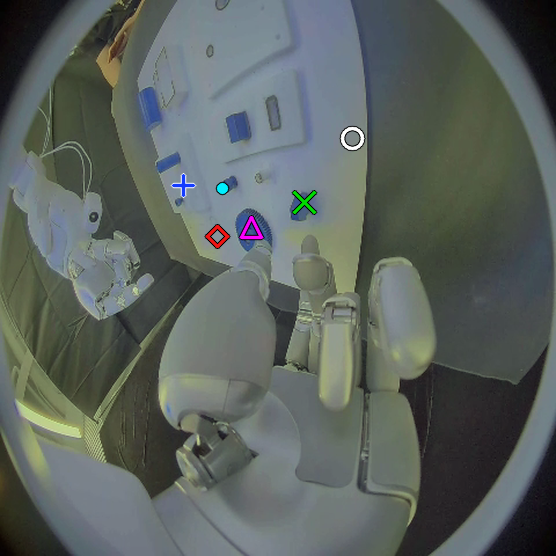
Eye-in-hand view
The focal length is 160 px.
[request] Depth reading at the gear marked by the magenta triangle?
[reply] about 20.0 centimeters
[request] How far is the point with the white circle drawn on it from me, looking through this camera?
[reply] about 9.7 centimeters
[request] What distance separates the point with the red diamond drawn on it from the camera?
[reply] about 28.8 centimeters
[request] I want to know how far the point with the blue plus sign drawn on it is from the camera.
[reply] about 23.0 centimeters
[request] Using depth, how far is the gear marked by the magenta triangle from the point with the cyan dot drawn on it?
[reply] about 5.6 centimeters
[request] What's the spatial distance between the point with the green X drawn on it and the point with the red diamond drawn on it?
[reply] about 20.6 centimeters
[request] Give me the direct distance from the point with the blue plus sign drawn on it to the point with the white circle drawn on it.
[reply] about 27.0 centimeters
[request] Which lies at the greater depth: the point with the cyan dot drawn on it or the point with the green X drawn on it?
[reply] the point with the cyan dot drawn on it
